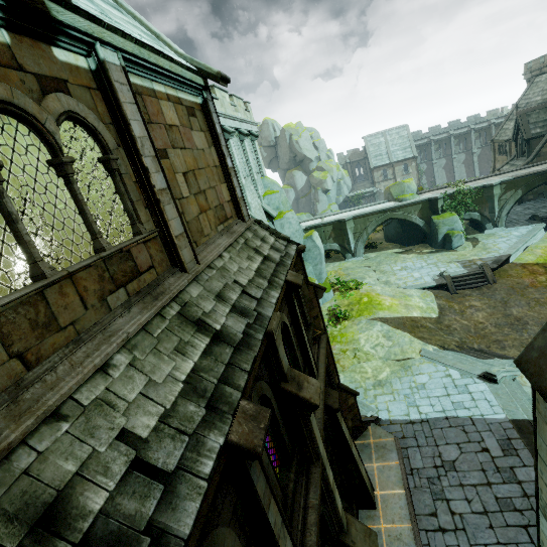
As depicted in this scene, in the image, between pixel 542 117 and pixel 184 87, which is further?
pixel 542 117

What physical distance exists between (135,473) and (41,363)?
147 centimetres

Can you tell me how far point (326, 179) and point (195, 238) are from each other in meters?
57.3

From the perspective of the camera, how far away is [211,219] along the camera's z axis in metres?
8.07

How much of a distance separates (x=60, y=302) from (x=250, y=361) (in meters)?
2.72

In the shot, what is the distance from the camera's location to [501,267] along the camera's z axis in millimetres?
25677

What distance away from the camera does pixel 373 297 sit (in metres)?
24.3

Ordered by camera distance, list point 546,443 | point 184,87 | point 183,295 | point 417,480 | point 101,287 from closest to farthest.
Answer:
point 101,287 < point 183,295 < point 546,443 < point 184,87 < point 417,480

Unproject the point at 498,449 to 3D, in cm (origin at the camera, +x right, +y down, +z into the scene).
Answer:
(862, 673, 1203)

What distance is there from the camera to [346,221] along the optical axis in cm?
3388

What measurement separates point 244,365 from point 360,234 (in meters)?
31.7

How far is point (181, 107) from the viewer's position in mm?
7753

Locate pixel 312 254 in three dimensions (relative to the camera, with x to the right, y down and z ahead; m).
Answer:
(3.17, -1.56, 25.49)

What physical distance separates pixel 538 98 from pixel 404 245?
28.3 metres

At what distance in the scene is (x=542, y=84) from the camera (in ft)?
133

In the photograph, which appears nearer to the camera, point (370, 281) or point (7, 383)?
point (7, 383)

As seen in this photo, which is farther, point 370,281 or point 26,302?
point 370,281

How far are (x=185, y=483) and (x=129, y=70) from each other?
6561mm

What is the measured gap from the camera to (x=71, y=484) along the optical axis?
2856 mm

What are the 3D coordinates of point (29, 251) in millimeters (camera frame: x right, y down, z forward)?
(-2589, -243, 3567)

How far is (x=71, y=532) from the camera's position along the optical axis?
263cm

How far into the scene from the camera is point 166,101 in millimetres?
7094

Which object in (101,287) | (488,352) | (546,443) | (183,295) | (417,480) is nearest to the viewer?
(101,287)
